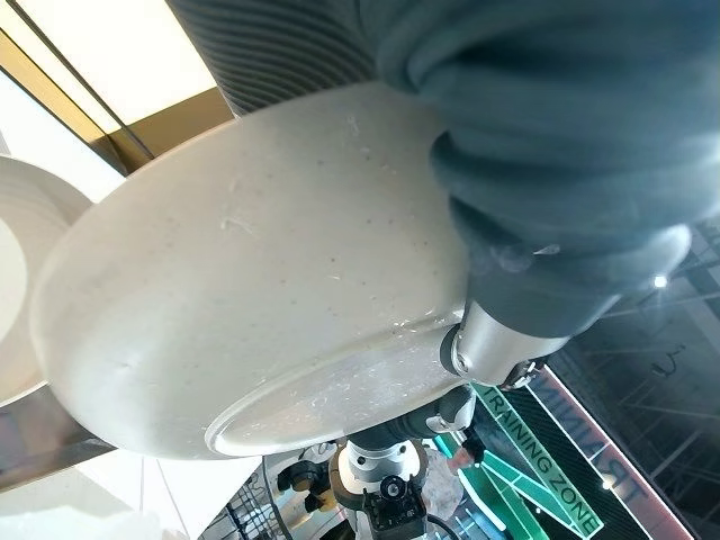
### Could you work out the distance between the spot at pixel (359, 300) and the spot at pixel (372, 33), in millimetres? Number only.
66

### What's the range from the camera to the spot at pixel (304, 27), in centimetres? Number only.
7.0

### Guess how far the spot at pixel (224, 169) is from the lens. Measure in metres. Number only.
0.082

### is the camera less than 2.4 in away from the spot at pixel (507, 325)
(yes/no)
No

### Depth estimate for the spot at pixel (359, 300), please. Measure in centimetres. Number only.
10.8

